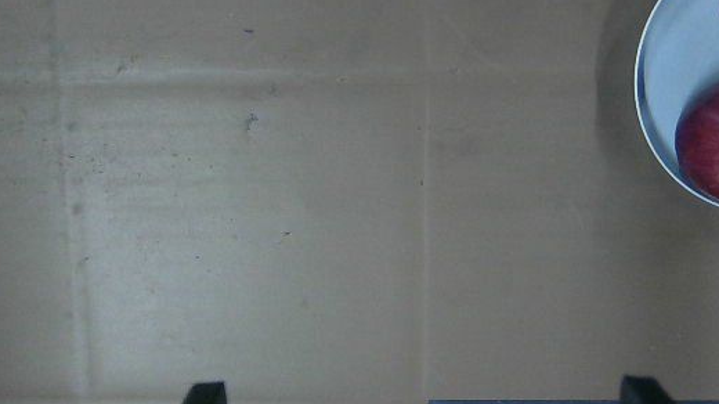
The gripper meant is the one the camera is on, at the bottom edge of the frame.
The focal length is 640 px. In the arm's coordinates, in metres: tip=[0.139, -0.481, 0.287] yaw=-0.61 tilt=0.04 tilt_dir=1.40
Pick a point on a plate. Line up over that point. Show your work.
Plate: pixel (690, 49)
Where the gripper would land: (400, 220)
Gap right in the image ~ 0.194 m
Gap up in the image ~ 0.112 m
Image right, in the arm's axes = (cos(yaw), sin(yaw)) = (cos(-0.61), sin(-0.61)) = (0.820, -0.573)
Image up, in the arm's axes = (-sin(yaw), cos(yaw)) = (0.573, 0.820)
Move = gap right * image right + gap up * image up = 0.194 * (0.820, -0.573) + 0.112 * (0.573, 0.820) = (0.223, -0.019) m
New position = tip + move = (0.139, -0.481) + (0.223, -0.019) = (0.362, -0.500) m
Length of the move = sqrt(0.223**2 + (-0.019)**2) = 0.224 m
Already lined up (within 0.02 m)? 0.224 >= 0.02, so no
